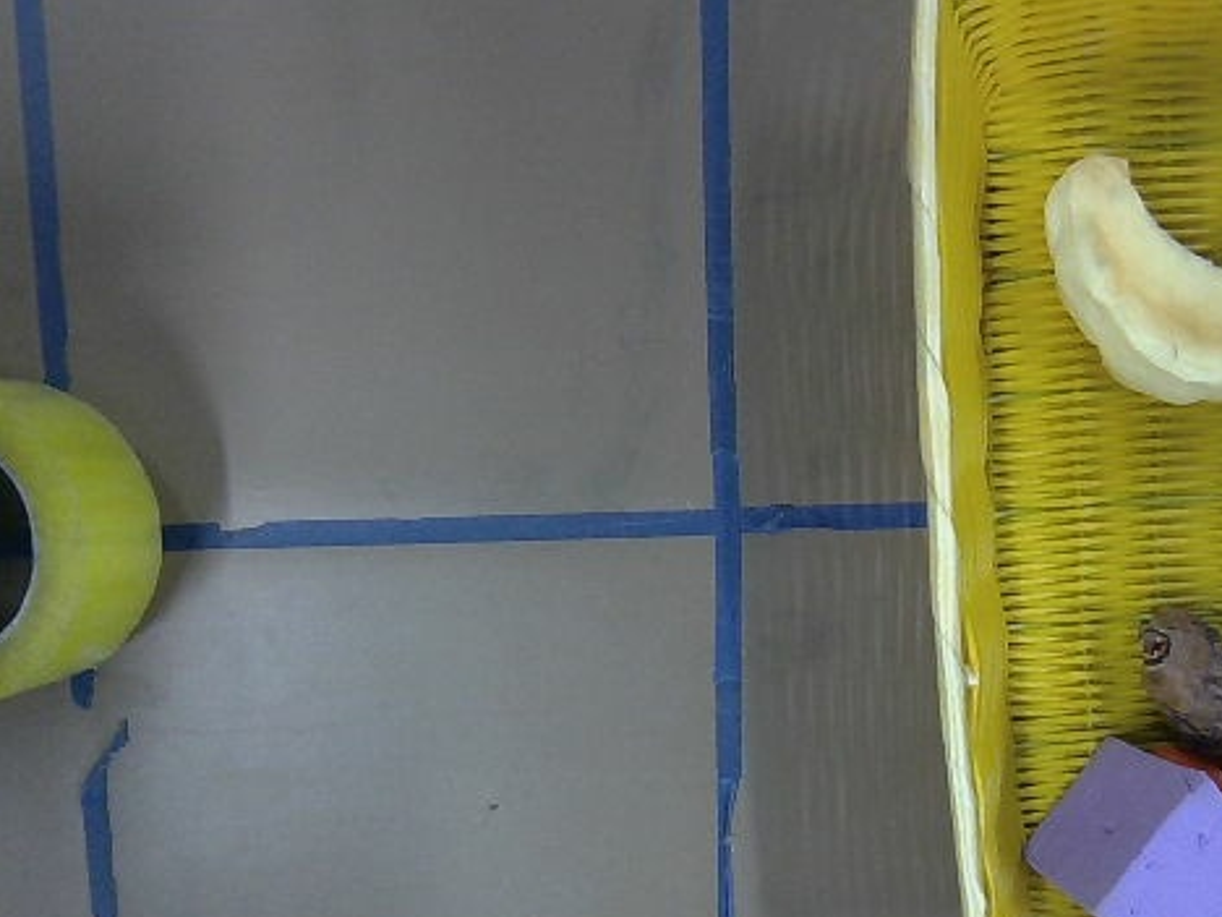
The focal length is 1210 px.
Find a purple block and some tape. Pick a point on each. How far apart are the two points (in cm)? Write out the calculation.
Purple block: at (1144, 842), depth ≈ 40.8 cm
Tape: at (9, 455), depth ≈ 37.7 cm
Difference in the image plane ≈ 38.6 cm
Depth difference = 40.8 - 37.7 = 3.1 cm
Distance = √(difference in the image plane² + depth difference²) = √(38.6² + 3.1²) = 38.7 cm
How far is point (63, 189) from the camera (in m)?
0.430
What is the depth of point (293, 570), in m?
0.452
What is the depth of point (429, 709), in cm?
46.1
